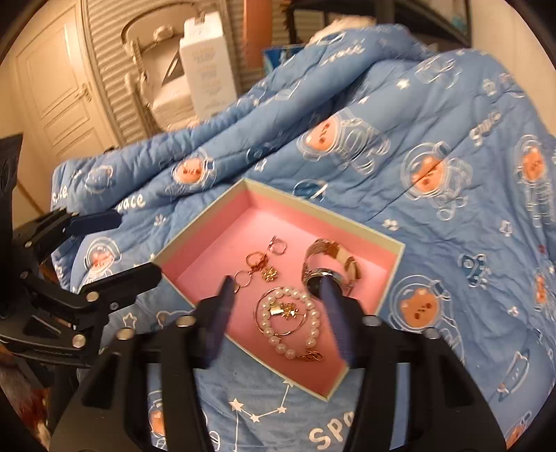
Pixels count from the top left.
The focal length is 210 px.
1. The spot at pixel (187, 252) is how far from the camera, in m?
0.224 m
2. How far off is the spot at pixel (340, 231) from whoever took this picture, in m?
0.213 m
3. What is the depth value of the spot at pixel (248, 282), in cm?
21.4 cm
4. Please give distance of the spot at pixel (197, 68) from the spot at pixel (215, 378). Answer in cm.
57.9 cm
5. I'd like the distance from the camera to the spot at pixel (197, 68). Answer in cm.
38.5 cm
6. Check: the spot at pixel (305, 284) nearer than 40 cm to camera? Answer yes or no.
yes
